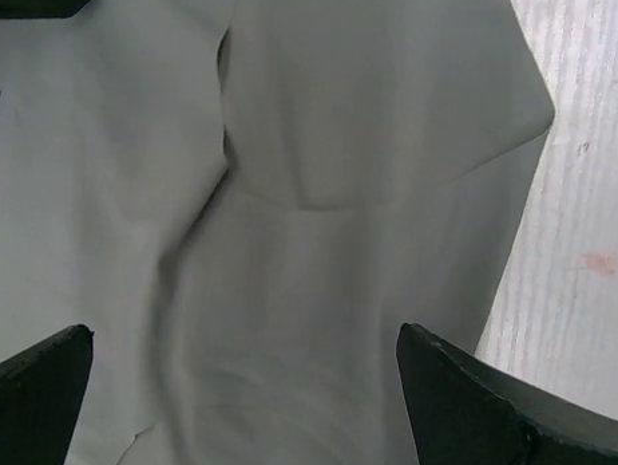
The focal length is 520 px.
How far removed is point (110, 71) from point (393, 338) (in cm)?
14.1

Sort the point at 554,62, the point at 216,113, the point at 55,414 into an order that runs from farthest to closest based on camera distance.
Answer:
the point at 216,113, the point at 554,62, the point at 55,414

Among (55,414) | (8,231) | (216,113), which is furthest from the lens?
(8,231)

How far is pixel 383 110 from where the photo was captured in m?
0.17

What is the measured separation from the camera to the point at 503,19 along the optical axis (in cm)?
16.3

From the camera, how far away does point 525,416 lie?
84 mm

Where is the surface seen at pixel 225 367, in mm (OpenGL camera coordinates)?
(-32, -52, -196)

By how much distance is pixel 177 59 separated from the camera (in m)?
0.18

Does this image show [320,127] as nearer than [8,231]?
Yes

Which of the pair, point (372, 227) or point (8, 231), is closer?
point (372, 227)

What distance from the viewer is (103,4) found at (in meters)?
0.19

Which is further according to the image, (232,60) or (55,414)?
(232,60)

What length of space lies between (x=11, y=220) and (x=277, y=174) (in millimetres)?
115

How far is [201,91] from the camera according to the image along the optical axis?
183 mm

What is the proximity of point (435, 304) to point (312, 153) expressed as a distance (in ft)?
0.22

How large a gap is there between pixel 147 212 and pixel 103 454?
10.7cm

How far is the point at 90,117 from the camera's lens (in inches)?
7.61

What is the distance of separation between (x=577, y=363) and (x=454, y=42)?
110mm

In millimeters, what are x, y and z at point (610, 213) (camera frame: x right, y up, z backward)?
(92, 6, -164)

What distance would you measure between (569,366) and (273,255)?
10.4 cm

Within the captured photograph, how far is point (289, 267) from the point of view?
0.610ft

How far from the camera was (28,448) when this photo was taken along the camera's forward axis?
0.337 feet

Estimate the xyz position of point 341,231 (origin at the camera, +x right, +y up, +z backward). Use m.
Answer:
(0.011, 0.000, -0.181)
